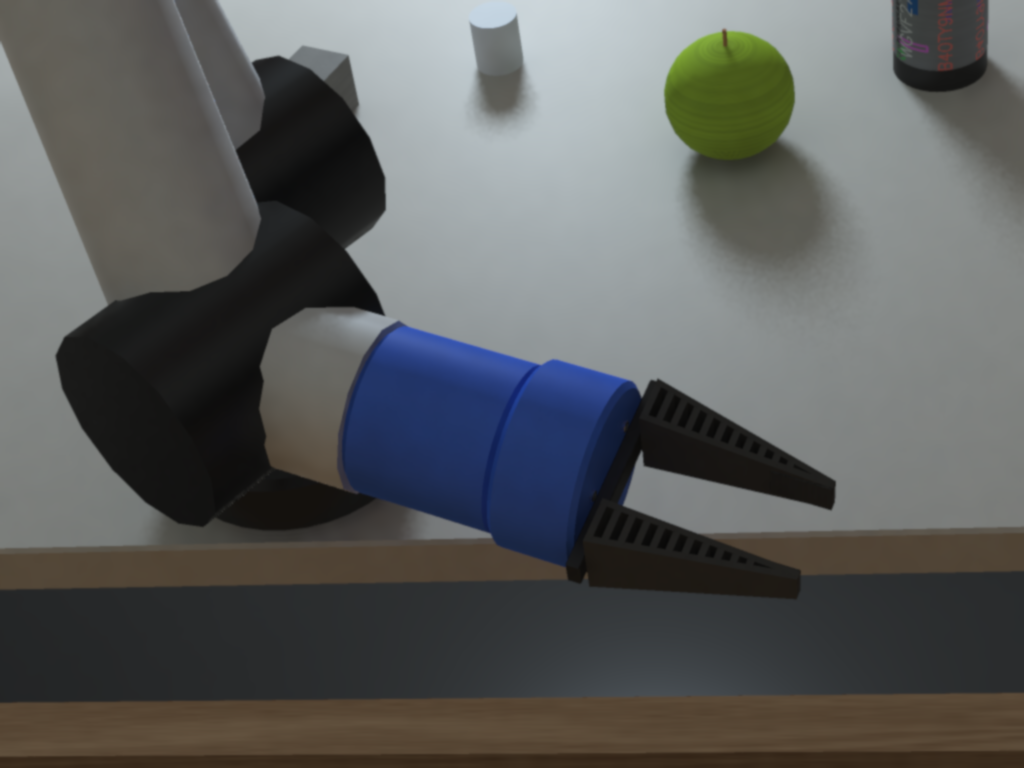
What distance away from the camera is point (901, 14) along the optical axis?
4.114 feet

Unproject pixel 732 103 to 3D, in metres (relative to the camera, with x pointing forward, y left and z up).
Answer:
(1.205, -0.120, 0.153)

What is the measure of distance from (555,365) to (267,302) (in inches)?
4.71

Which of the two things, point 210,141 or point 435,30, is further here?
point 435,30

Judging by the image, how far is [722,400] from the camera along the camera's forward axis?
3.631 feet

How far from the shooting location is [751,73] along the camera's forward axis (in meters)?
1.206

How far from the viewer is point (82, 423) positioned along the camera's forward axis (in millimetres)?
933

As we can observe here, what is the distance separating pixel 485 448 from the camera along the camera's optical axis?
0.852 meters

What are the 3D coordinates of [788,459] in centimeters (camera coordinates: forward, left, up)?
(85.7, -10.7, -2.9)

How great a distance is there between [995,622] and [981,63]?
2.368 feet

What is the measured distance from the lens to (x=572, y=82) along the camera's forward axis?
132.9 cm

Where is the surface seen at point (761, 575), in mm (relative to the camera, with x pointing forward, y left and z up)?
(832, -94, -72)

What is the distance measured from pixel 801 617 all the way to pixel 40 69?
1.144 meters

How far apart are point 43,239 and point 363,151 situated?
346 mm

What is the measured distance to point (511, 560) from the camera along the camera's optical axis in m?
1.064

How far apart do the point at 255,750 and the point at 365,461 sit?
0.251 metres

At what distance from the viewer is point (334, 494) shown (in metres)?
1.064

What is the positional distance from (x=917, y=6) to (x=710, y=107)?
0.451 ft

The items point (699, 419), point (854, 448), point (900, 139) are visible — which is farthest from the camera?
point (900, 139)

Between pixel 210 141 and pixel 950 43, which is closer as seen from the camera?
pixel 210 141

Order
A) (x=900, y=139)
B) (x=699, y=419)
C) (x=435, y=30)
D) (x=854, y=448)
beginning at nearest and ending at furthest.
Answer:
(x=699, y=419), (x=854, y=448), (x=900, y=139), (x=435, y=30)

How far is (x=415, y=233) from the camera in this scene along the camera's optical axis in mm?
1240

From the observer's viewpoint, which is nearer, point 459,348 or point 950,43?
point 459,348
